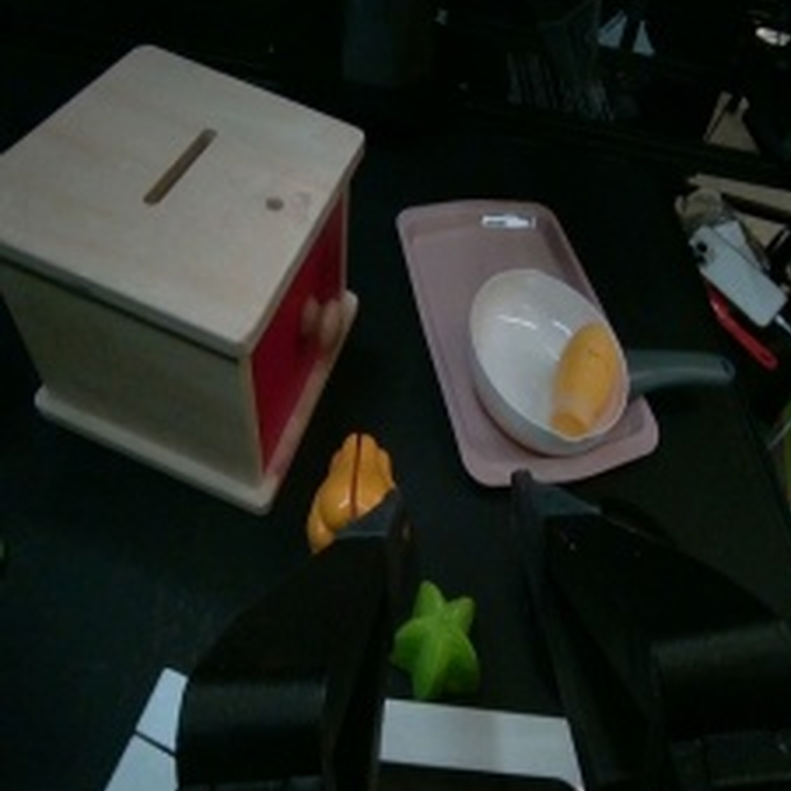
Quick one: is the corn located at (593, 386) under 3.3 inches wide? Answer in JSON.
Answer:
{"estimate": true}
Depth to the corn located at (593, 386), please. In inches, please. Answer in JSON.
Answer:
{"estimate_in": 13.6}
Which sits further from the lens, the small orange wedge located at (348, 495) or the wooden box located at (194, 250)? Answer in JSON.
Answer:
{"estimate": "small orange wedge"}
